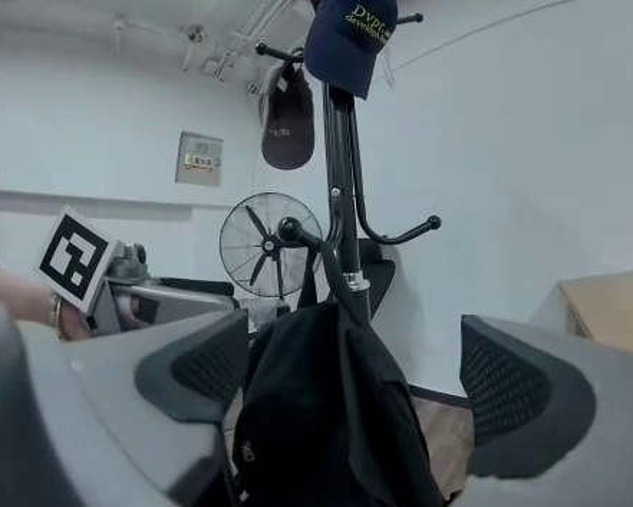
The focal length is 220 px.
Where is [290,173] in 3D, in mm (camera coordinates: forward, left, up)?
(1938, 256, 743)

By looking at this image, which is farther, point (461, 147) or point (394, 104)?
point (394, 104)

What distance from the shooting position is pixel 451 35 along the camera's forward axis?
2.260 ft

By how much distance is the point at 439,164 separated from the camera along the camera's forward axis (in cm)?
93.0

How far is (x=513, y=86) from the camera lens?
22.10 inches

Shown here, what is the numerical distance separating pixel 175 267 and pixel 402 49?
2625 millimetres

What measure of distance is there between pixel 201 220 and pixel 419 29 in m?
2.471

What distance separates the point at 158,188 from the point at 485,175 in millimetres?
2526

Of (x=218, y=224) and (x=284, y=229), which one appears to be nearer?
(x=284, y=229)

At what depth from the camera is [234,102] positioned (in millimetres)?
2157

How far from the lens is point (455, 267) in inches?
37.31

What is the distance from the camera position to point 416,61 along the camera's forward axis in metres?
0.890

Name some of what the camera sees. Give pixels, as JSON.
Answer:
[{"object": "bag", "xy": [320, 441]}]

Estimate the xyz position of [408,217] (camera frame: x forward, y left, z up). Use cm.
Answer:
(111.1, -50.5, 18.9)

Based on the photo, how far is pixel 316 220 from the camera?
1583 millimetres

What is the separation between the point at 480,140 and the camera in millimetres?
753

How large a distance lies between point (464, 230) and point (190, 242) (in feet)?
7.524

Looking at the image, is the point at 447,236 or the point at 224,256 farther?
the point at 224,256
